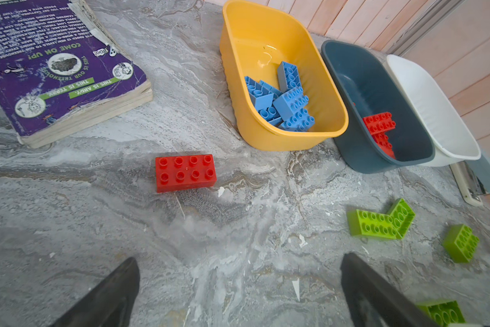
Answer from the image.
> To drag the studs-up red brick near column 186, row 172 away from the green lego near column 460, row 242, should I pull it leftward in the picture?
Yes
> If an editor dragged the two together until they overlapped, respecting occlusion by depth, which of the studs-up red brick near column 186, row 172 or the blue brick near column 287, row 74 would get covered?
The blue brick
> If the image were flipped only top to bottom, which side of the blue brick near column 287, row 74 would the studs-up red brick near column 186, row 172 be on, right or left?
Left
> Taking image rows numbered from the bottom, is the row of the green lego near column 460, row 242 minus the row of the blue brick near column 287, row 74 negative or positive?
Negative
